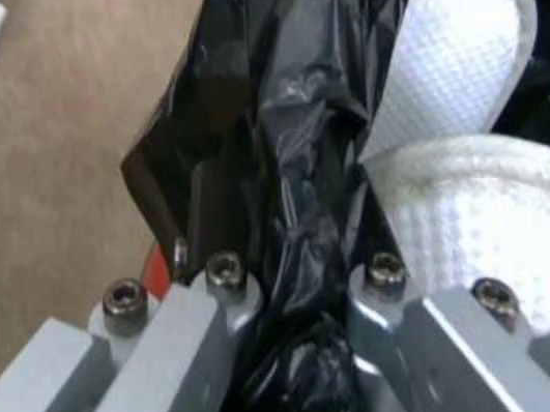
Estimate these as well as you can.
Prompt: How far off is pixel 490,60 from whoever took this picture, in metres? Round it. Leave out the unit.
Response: 0.17

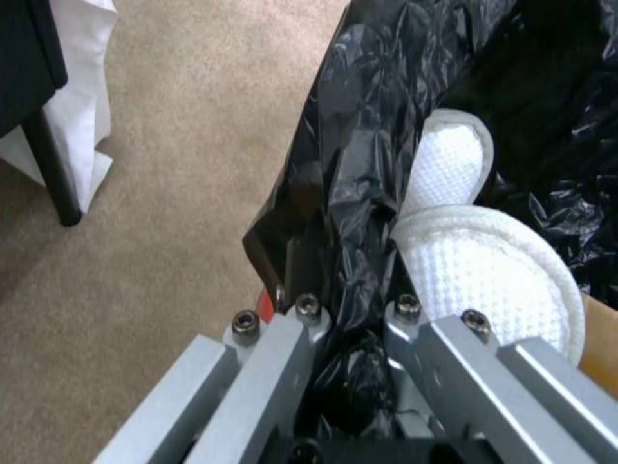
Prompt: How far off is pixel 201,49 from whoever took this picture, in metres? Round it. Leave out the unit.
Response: 0.68

